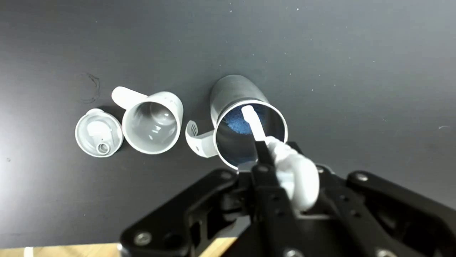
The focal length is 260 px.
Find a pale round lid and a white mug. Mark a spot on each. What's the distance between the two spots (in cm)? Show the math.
Pale round lid: at (98, 136), depth: about 50.2 cm
White mug: at (154, 111), depth: about 50.3 cm
Gap in the image plane: about 11.6 cm
Depth gap = 50.3 - 50.2 = 0.1 cm
Straight-line distance = sqrt(gap in the image plane^2 + depth gap^2) = sqrt(11.6^2 + 0.1^2) = 11.6 cm
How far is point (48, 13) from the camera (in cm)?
44.9
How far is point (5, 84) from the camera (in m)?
0.477
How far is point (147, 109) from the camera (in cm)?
48.6
